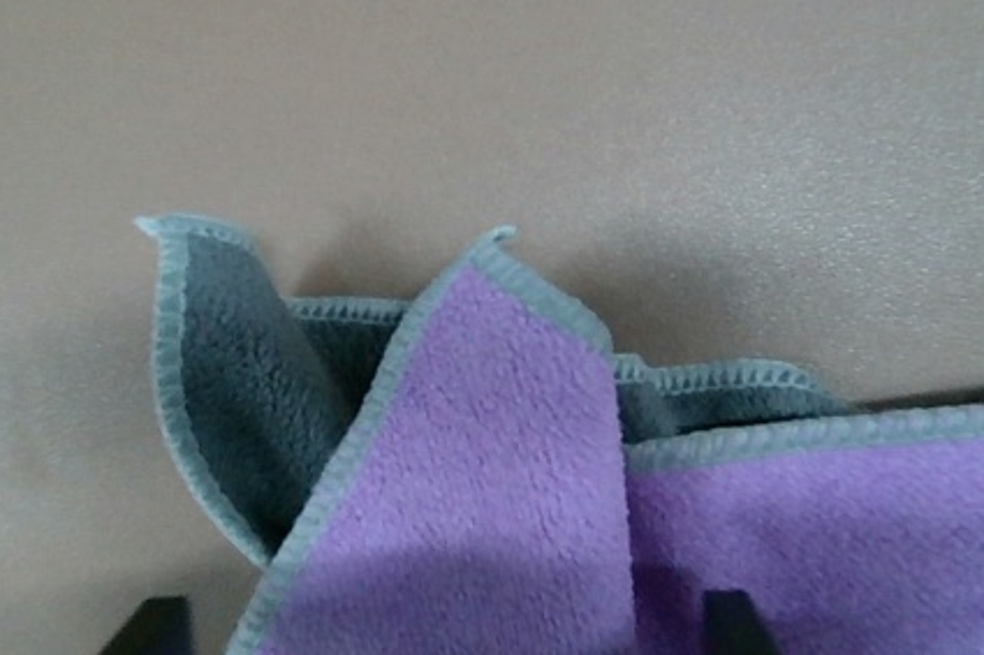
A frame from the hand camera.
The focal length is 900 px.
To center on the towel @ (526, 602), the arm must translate right.
